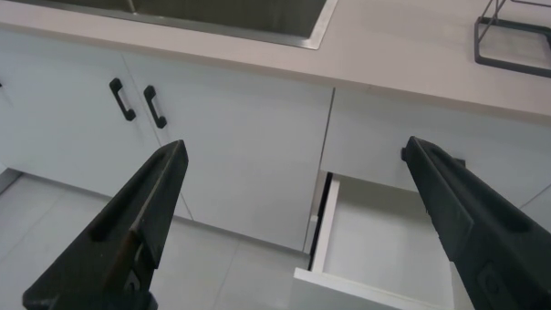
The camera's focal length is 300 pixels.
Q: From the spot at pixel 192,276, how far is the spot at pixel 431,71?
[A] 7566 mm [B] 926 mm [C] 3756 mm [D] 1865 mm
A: B
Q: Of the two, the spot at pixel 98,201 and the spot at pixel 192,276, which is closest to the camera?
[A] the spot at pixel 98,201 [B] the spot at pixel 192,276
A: B
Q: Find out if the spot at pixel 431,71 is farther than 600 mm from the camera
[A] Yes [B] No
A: B
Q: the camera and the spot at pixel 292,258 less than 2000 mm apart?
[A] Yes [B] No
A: A
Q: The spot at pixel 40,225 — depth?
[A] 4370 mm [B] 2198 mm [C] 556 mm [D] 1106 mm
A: D
